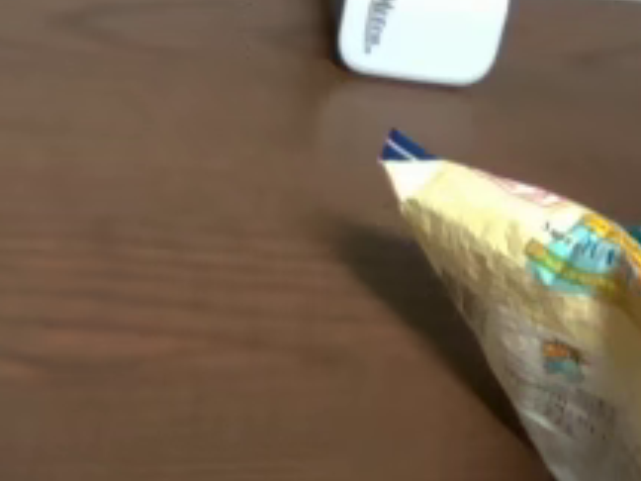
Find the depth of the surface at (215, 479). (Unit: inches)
about 11.6 inches
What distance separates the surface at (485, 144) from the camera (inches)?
about 19.1 inches
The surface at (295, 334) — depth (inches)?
about 13.8 inches
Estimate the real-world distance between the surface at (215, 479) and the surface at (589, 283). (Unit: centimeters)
about 12.5 centimeters
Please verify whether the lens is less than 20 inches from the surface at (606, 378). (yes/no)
yes
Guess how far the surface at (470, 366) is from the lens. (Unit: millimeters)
about 356 millimeters
